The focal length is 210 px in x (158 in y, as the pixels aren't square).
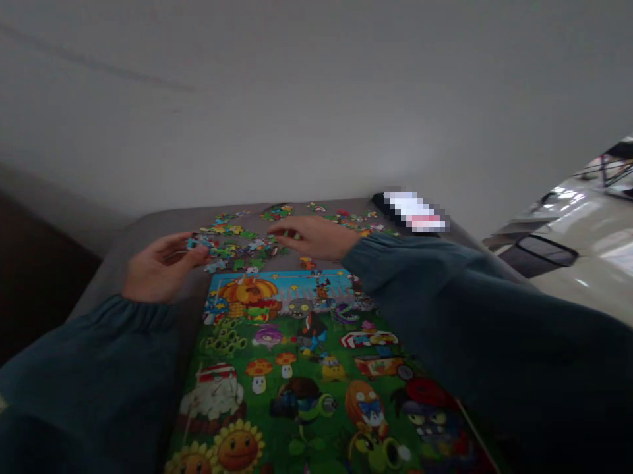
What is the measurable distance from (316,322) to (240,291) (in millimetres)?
126

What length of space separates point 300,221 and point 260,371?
236 mm

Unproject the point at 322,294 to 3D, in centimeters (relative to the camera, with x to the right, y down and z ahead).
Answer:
(0.7, 11.8, 32.5)

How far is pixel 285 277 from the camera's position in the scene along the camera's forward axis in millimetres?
345

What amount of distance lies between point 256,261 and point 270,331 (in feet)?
0.493

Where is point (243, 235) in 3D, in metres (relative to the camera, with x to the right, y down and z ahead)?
(-0.146, -0.005, 0.411)

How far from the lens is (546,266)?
1210 mm

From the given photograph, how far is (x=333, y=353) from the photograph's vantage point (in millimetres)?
260

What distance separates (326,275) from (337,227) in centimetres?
13.7

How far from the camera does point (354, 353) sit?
0.865 feet

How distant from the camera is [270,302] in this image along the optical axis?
30.4 centimetres

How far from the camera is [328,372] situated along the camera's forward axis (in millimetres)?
242

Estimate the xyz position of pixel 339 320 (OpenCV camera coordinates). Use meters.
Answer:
(0.030, 0.153, 0.294)

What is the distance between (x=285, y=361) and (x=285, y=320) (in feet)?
0.193

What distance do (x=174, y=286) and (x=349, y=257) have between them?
20.2 centimetres

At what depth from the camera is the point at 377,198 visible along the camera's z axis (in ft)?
1.826

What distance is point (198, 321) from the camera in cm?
26.4

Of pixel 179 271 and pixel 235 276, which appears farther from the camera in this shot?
pixel 235 276

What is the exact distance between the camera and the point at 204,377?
219 millimetres
